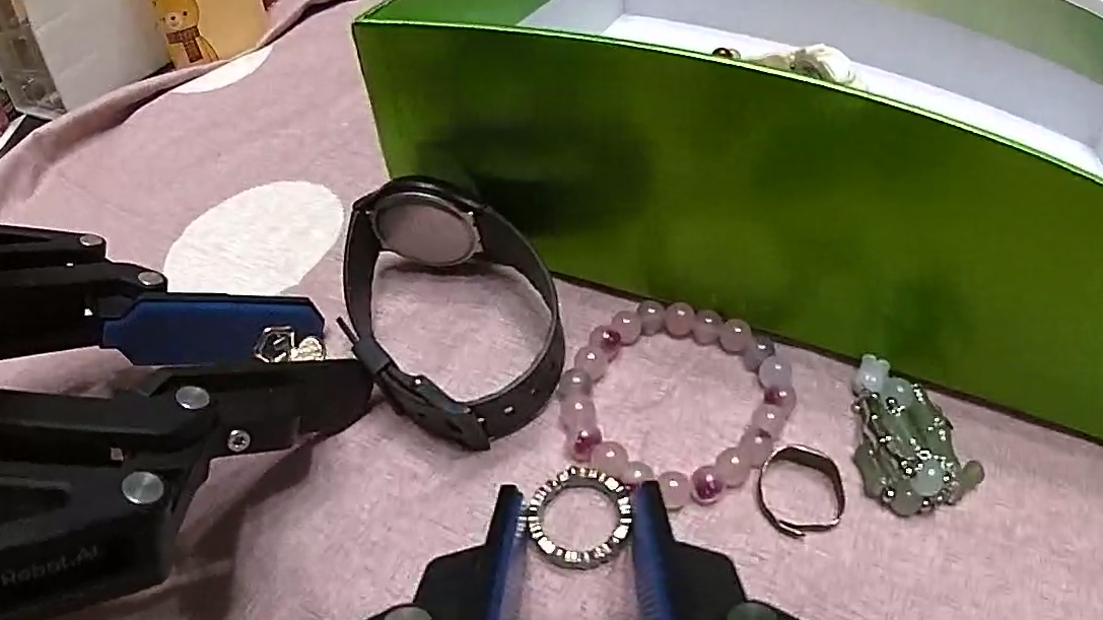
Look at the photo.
| the black watch observed depth | 16.2 centimeters. |
| required jaw opening for the black watch | 5.1 centimeters. |
| the box at <1024, 214> observed depth | 10.2 centimeters. |
